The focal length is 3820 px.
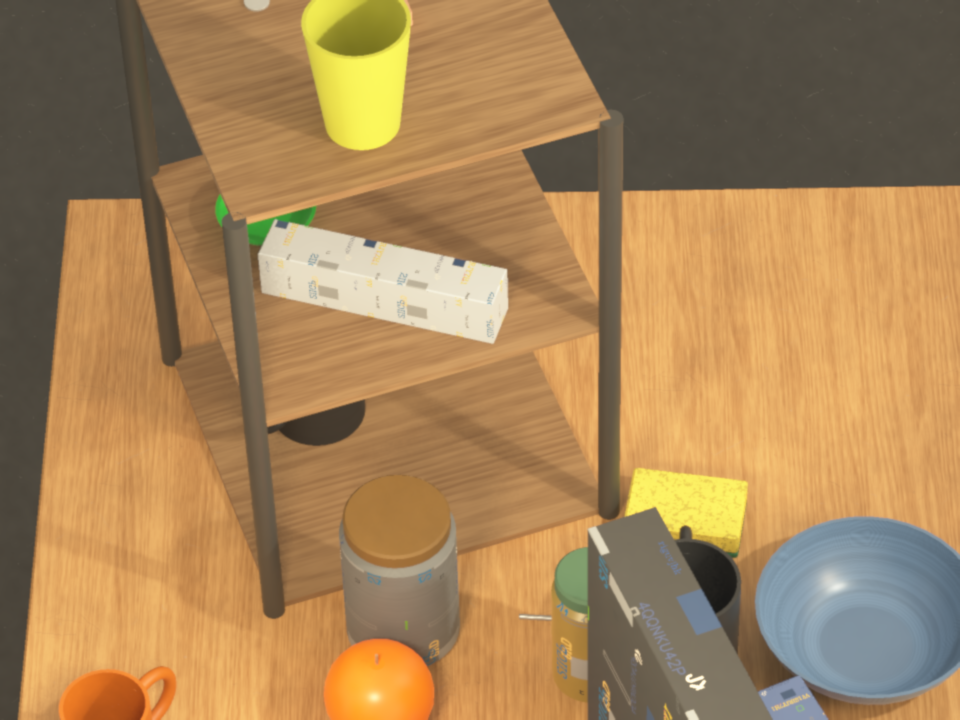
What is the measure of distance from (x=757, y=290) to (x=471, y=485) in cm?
32.1

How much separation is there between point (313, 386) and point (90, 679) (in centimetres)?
27.7

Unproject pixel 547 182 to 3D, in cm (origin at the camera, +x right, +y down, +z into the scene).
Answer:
(7.4, -19.4, 417.4)

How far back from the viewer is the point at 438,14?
279.8 cm

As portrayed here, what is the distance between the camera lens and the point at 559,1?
171.68 inches

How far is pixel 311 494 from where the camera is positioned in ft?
10.075

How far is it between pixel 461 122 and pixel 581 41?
5.280 ft

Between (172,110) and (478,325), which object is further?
(172,110)

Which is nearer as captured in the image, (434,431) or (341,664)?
(341,664)

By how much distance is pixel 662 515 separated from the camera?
9.914 ft

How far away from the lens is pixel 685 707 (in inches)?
102.60

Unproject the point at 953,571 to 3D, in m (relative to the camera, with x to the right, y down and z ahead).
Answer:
(0.367, 0.164, 2.962)

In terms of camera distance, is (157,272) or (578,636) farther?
(157,272)

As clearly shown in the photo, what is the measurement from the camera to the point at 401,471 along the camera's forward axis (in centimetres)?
308.4

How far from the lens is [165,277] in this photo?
309.1cm

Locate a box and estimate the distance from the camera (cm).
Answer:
(383, 281), 286.3 cm

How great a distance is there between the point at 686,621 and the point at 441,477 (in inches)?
18.42

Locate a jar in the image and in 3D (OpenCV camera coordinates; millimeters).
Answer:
[400,566], at (-60, 155, 2861)

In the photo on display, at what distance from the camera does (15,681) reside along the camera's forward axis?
3.745 m
